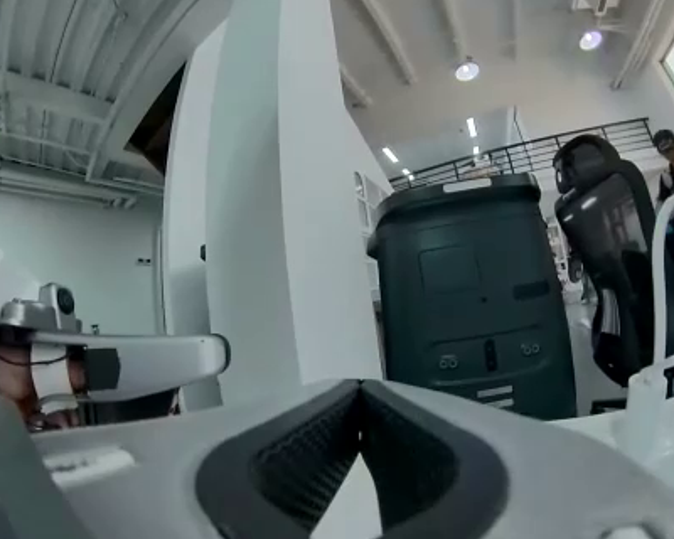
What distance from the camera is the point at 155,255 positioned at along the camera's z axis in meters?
3.244

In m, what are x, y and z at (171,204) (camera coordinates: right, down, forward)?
(-0.766, -0.285, 1.046)

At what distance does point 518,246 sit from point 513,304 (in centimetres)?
15.6

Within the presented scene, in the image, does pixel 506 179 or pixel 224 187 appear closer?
pixel 224 187

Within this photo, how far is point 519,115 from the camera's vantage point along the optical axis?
421.1cm

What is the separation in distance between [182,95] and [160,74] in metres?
0.533

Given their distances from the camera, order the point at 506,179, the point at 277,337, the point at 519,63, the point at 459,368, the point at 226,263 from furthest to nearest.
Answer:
the point at 519,63
the point at 459,368
the point at 506,179
the point at 226,263
the point at 277,337

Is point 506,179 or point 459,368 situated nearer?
point 506,179

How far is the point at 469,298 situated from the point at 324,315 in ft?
1.414

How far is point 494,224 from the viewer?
23.71 inches

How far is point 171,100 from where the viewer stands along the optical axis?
1.676 metres

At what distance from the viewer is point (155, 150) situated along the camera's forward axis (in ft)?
6.980

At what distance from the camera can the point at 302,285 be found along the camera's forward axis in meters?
0.349

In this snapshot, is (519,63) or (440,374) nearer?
(440,374)

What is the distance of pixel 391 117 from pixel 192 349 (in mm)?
6816

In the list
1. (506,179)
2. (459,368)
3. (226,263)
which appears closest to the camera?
(226,263)

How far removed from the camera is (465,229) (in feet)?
2.044

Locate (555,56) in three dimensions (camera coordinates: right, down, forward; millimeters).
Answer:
(4798, -4724, 3324)

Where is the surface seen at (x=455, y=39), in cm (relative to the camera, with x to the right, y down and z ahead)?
(229.7, -459.2, 358.6)

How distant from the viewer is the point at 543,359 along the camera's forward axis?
0.546 metres

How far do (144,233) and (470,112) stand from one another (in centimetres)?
687.5

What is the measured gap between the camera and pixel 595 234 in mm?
588

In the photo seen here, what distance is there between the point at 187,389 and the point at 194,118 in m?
1.335
